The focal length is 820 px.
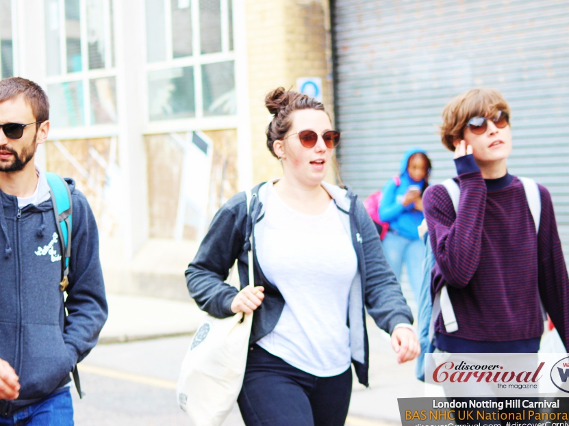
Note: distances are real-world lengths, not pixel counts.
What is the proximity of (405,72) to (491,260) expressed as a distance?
692 centimetres

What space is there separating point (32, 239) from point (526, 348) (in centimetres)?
199

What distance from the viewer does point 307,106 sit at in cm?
335

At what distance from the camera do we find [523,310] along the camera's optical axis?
337 cm

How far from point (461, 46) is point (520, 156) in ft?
4.85

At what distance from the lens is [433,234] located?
3493 mm

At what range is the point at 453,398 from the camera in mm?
3394

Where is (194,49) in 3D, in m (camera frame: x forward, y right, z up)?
(11.73, -1.28, 2.34)

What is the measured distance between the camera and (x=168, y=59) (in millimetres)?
12073

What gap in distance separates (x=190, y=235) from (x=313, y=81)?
3.48m

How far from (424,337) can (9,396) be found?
1.81 m

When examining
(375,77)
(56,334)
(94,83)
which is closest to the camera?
(56,334)

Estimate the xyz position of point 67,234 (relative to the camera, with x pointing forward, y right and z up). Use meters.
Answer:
(2.97, -0.78, -0.08)

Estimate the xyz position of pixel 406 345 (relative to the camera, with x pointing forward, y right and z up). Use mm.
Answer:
(2961, 439, -479)

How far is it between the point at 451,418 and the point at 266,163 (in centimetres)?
742

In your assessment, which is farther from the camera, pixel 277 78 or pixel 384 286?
pixel 277 78

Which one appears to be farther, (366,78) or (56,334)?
(366,78)

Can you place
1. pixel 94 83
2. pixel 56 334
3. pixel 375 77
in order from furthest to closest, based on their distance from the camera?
pixel 94 83, pixel 375 77, pixel 56 334

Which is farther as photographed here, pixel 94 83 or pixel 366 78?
pixel 94 83

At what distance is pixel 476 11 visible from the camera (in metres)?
9.35

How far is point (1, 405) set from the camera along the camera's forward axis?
110 inches

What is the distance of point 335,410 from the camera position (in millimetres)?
3188

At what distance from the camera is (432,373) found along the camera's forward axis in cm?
349
